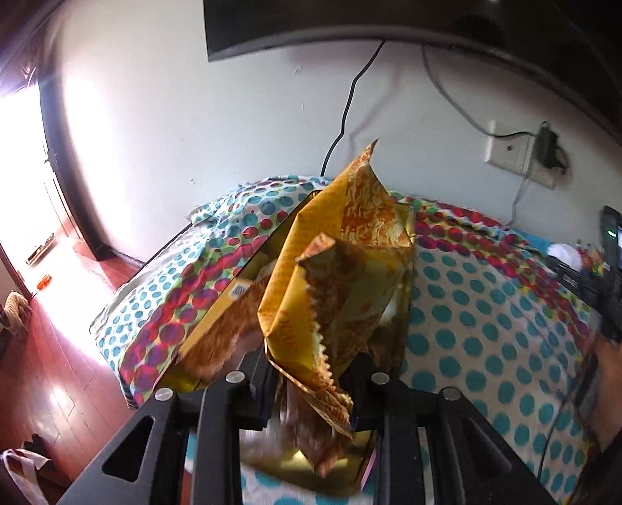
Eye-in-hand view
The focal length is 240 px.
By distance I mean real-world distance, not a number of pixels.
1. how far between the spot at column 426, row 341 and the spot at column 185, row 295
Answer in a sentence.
distance from the spot at column 426, row 341 to the spot at column 185, row 295 is roughly 28.1 cm
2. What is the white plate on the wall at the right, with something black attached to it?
It is an electrical wall socket.
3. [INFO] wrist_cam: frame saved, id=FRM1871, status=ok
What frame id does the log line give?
FRM1871
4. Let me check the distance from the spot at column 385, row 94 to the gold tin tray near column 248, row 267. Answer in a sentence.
The 3D distance between the spot at column 385, row 94 and the gold tin tray near column 248, row 267 comes to 37.2 cm.
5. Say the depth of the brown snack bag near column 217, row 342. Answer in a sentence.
In this image, the depth of the brown snack bag near column 217, row 342 is roughly 15.2 cm.
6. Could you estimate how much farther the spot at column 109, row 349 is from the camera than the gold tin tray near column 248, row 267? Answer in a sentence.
The distance from the camera to the spot at column 109, row 349 exceeds that to the gold tin tray near column 248, row 267 by 13.2 cm.
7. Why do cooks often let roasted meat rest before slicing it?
Resting helps the meat keep more of its juices when it is cut.
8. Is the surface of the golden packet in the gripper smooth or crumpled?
Crumpled
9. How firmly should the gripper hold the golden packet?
Gently, without crushing the contents
